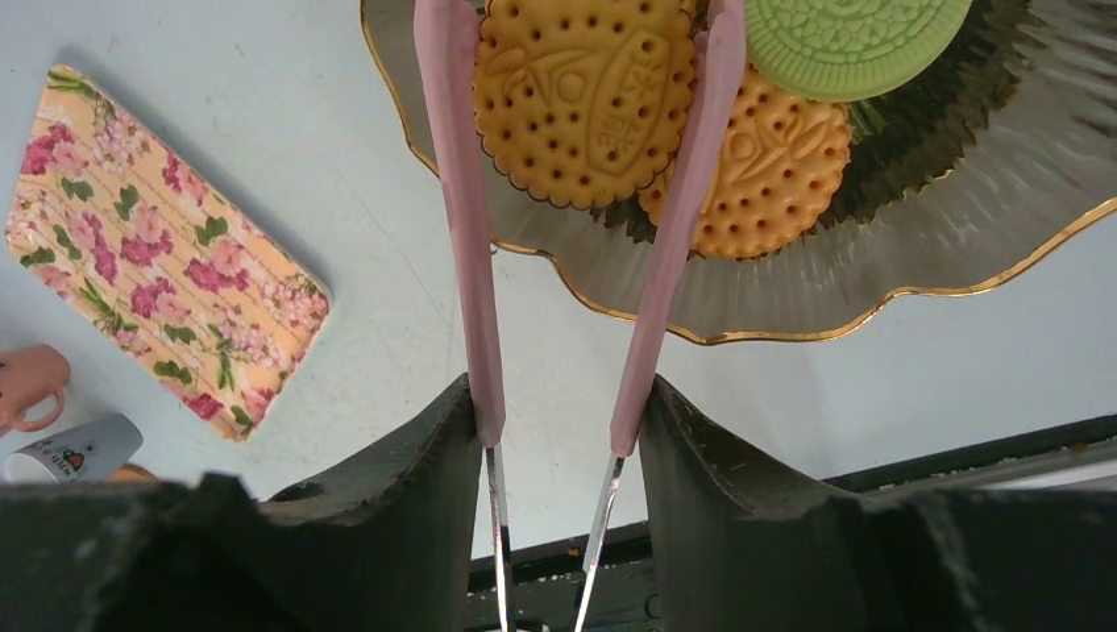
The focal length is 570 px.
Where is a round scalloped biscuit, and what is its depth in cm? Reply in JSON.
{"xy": [785, 145], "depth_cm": 11.8}
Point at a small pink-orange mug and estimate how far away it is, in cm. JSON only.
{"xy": [33, 368], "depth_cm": 55.6}
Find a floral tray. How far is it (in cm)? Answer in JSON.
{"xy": [129, 236], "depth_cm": 49.8}
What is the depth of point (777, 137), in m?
0.12
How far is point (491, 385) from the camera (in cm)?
12.9
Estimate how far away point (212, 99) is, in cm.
43.6
